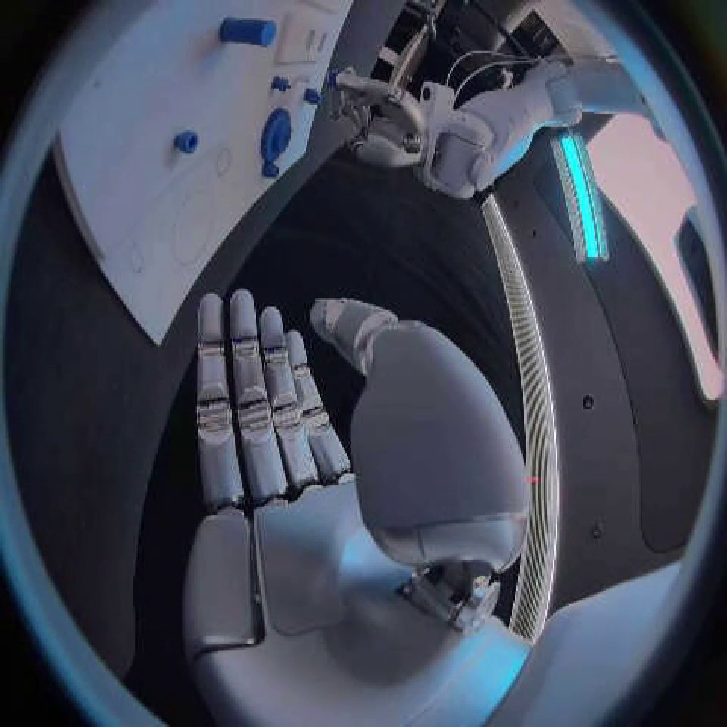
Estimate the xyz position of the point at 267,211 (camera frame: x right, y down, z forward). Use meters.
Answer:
(-0.175, -0.233, 0.328)

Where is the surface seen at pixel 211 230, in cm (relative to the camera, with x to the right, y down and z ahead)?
(-17.2, -12.3, 18.3)

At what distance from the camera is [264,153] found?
7.74 inches

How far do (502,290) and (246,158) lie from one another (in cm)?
239.1

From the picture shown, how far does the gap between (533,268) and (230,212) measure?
254.0 centimetres

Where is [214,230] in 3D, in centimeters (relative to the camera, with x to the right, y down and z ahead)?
(-17.3, -12.7, 18.9)

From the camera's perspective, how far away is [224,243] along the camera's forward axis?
0.780 ft

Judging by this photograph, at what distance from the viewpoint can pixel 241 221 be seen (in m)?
0.257

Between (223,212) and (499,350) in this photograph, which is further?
(499,350)

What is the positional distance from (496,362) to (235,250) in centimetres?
164.3

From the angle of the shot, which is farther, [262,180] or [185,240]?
[262,180]

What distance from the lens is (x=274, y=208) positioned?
0.356 meters

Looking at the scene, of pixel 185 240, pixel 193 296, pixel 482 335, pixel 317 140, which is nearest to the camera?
pixel 185 240

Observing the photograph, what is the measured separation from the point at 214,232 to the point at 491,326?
5.863 ft

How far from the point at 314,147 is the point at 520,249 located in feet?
8.298

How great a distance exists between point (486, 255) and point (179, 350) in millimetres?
2553

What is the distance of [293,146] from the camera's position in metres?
0.267

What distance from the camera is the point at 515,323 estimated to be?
1.715m

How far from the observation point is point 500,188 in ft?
7.120

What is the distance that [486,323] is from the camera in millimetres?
1416

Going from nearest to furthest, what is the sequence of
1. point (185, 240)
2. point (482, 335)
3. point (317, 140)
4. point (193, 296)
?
point (185, 240)
point (193, 296)
point (317, 140)
point (482, 335)

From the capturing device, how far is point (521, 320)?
1656 mm

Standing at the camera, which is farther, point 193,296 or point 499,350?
point 499,350
